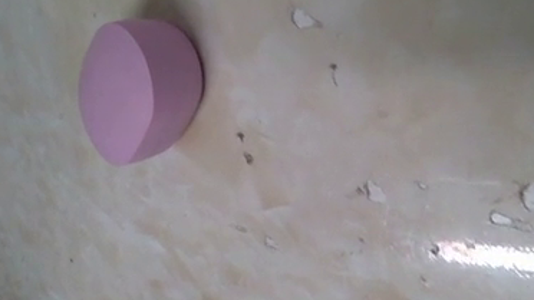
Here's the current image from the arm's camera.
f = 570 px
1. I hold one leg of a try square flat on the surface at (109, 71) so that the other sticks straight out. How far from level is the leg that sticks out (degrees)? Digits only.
89
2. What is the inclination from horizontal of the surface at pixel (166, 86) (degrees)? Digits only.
87
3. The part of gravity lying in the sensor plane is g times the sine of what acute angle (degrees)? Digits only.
49
